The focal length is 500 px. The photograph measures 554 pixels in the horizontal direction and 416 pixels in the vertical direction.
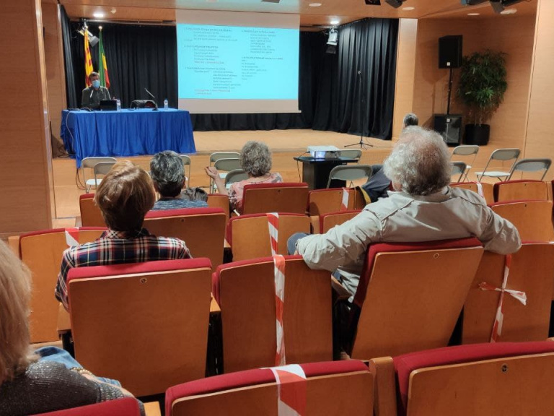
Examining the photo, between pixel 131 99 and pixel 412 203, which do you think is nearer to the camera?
pixel 412 203

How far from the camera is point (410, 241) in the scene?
1.96m

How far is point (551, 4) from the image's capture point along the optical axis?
7139 mm

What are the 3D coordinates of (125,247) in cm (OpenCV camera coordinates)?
(-57, 15, 188)

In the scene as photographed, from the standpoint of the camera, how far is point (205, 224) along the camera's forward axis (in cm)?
256

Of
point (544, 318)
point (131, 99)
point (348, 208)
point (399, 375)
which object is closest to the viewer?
point (399, 375)

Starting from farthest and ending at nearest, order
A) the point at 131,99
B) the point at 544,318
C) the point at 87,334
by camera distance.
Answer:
the point at 131,99 → the point at 544,318 → the point at 87,334

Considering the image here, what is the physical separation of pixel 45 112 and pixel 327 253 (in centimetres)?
424

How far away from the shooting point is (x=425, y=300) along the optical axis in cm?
195

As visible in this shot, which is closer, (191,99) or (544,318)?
(544,318)

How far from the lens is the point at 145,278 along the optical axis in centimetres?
164

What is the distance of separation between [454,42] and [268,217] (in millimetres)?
9194

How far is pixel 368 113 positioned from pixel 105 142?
6791 millimetres

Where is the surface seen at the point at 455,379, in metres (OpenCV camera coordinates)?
(0.43, 0.42, 1.24)

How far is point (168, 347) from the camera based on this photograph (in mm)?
1789

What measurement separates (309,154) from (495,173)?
10.8ft

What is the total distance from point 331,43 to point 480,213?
12.6m

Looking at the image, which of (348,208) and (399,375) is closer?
(399,375)

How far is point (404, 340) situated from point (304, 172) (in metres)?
4.23

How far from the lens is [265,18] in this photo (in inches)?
388

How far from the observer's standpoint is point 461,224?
2.00m

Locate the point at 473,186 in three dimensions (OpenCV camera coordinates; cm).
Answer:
(149, -16, 385)

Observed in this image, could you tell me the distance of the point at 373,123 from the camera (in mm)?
12515
